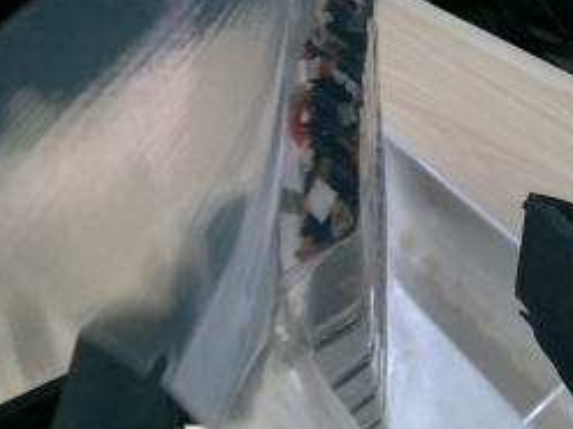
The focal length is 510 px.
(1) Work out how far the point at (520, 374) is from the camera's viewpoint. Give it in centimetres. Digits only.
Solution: 25.8
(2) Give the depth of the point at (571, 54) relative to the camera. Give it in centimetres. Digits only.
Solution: 127.6
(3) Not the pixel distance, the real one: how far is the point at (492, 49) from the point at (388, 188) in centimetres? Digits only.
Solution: 20.7
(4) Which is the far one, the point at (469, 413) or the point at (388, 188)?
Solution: point at (388, 188)
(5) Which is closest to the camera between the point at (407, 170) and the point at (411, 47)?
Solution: point at (407, 170)
